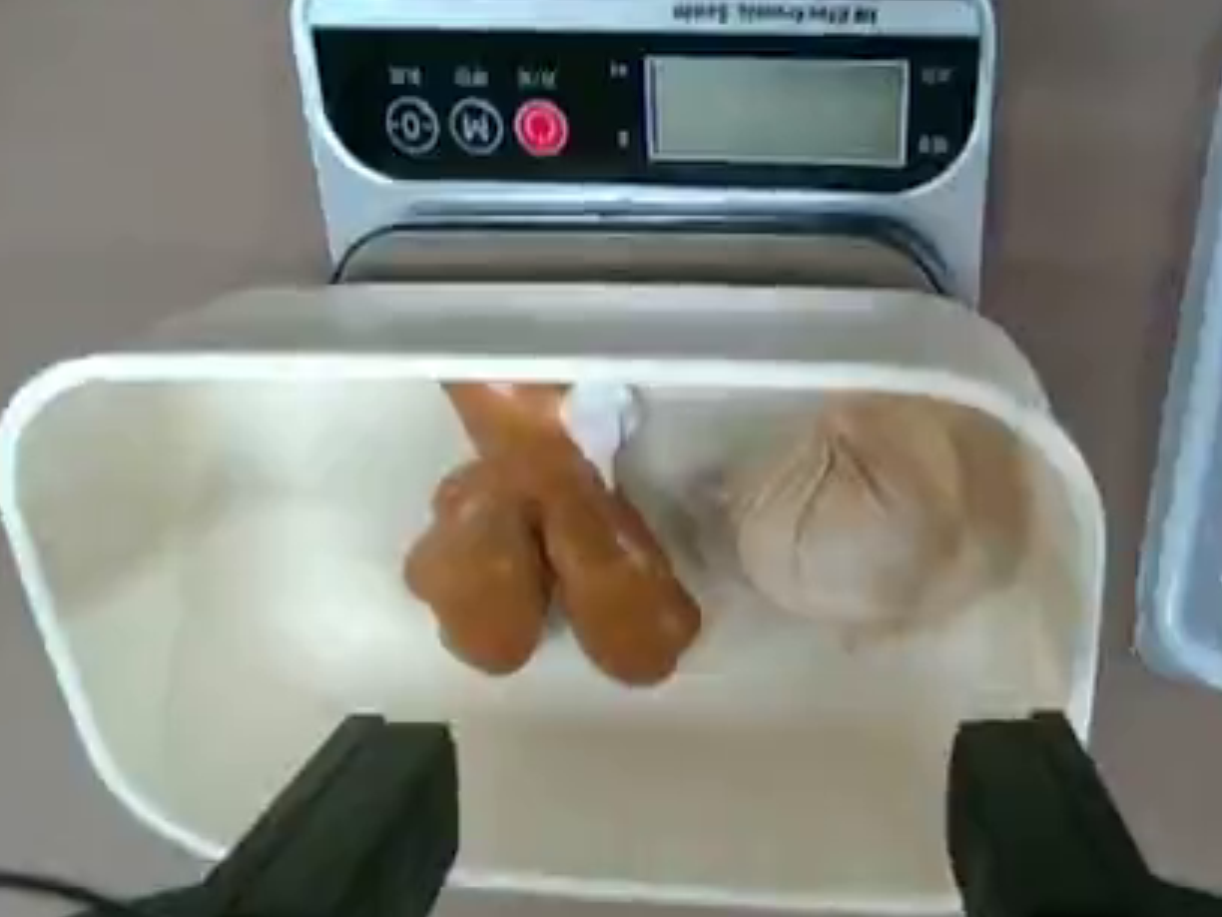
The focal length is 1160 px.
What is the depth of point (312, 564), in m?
0.281
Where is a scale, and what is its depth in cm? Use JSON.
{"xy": [732, 106], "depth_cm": 24.2}
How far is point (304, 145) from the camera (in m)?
0.272
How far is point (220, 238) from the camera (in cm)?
28.4
